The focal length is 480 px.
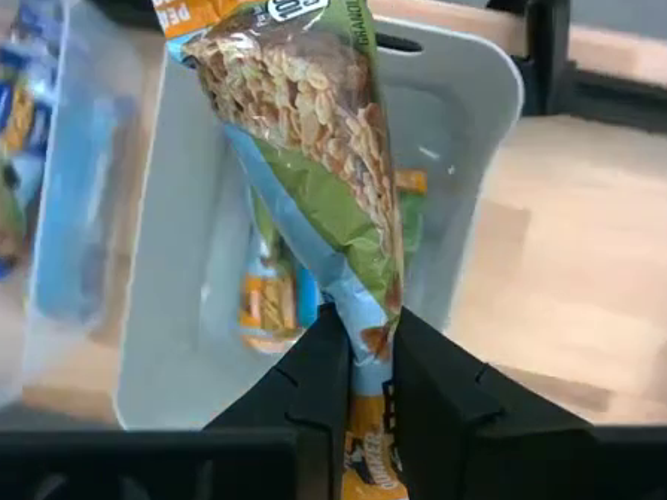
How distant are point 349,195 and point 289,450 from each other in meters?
0.06

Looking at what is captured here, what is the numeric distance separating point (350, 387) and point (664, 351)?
25.6 cm

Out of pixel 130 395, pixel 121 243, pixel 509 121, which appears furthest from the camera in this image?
pixel 121 243

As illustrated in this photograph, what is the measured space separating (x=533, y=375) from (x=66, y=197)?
276mm

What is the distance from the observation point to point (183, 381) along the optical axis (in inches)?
9.89

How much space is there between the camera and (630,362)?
0.880 ft

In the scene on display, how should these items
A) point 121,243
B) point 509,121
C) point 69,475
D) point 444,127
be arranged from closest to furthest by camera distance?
point 69,475 → point 509,121 → point 444,127 → point 121,243

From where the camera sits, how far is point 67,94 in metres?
0.24

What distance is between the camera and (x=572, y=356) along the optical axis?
0.27 m

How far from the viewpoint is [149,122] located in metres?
0.27

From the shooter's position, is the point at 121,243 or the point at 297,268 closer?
the point at 297,268

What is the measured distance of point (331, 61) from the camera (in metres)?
0.09

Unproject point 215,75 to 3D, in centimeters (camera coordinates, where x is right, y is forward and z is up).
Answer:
(-2.1, 8.6, 3.1)

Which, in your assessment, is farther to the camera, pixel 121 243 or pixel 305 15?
pixel 121 243

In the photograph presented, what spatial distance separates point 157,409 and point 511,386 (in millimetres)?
196

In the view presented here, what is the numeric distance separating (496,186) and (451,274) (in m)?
0.07

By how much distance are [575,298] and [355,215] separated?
22.5cm

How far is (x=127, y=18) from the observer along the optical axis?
0.837ft

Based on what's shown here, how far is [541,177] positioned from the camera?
260mm

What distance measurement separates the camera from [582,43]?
0.820ft

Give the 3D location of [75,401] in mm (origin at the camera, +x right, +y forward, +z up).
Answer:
(-162, 301, -95)

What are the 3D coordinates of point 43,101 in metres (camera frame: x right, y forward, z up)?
(-0.143, 0.236, 0.073)

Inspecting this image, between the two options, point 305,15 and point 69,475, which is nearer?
point 69,475
